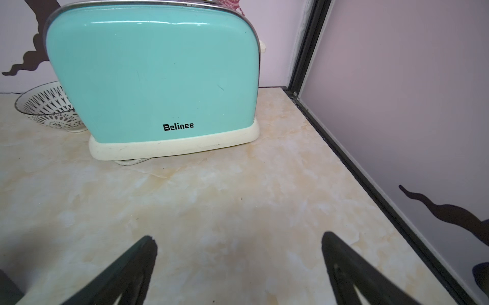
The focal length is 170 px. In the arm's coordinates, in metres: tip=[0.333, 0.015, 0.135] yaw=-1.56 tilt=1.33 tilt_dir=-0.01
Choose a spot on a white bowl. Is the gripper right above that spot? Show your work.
White bowl: pixel (44, 104)
Spot straight below the gripper: (231, 298)
Offset right in the picture ≈ -0.344 m
Offset up in the picture ≈ 0.237 m
Picture right, in the arm's axes = (cos(yaw), sin(yaw)) = (cos(-1.56), sin(-1.56)) = (0.011, -1.000)
Picture up, in the arm's axes = (-sin(yaw), cos(yaw)) = (1.000, 0.011)
Move = offset right × picture right + offset up × picture up = -0.344 × (0.011, -1.000) + 0.237 × (1.000, 0.011) = (0.233, 0.347) m
Target = tip + move = (0.333, 0.015) + (0.233, 0.347) = (0.566, 0.362) m
Length of the move = √(0.233² + 0.347²) = 0.418 m
Lined up (within 0.02 m)? 0.418 ≥ 0.02, so no
